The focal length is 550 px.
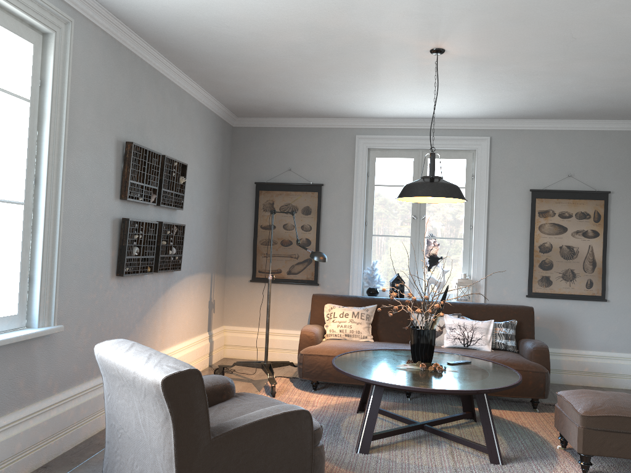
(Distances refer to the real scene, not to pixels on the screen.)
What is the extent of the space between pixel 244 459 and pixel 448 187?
2.23 m

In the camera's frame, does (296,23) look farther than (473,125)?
No

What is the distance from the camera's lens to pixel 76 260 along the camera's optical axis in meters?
3.38

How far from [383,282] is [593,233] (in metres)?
2.21

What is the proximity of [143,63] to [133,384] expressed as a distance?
2709 mm

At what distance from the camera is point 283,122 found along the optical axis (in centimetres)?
620

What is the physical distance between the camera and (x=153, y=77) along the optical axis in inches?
170

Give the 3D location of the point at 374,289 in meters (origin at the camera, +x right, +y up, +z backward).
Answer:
(0.63, -0.60, -5.86)

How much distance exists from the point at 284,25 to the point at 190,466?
107 inches

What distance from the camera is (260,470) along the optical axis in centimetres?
235

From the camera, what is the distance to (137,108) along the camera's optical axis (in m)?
4.07

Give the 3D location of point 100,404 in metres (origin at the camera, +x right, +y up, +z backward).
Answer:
(-1.43, -1.15, -3.65)

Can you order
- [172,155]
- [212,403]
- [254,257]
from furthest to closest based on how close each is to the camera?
[254,257]
[172,155]
[212,403]

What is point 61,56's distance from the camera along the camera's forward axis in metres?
3.13

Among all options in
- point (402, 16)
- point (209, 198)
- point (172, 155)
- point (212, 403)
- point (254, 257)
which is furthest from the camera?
point (254, 257)

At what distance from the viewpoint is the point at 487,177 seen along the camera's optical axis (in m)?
5.82

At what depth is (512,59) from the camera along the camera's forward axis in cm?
401

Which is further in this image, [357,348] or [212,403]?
[357,348]

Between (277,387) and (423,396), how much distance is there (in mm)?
1304

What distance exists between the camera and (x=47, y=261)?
3079 mm

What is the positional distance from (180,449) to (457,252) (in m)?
4.37

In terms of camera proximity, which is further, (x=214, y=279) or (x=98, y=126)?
(x=214, y=279)

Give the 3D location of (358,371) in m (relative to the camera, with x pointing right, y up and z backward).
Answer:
(0.29, -0.91, -3.60)
